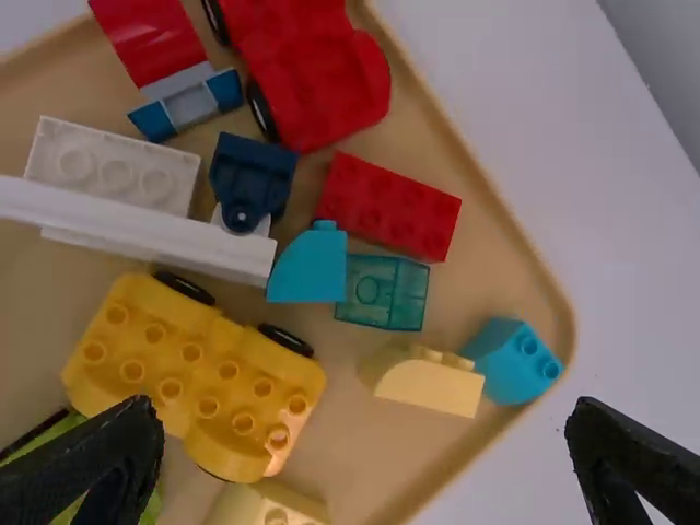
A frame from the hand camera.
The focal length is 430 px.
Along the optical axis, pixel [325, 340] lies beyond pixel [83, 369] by 4 centimetres.
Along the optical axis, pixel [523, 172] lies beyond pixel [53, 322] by 5 centimetres.
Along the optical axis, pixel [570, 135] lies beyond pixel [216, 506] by 5 centimetres.
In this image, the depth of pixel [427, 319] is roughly 22 centimetres.
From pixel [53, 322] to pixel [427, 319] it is 17 centimetres.
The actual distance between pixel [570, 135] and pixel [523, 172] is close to 4 centimetres.
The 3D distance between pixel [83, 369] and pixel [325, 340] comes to 10 centimetres.
